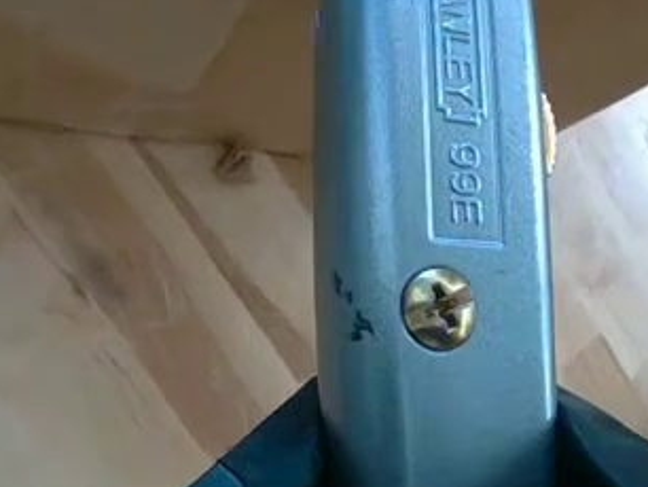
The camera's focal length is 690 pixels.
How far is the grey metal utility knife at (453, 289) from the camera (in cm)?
8.6
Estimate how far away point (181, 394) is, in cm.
25.3
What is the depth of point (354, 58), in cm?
8.7
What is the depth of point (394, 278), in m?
0.082
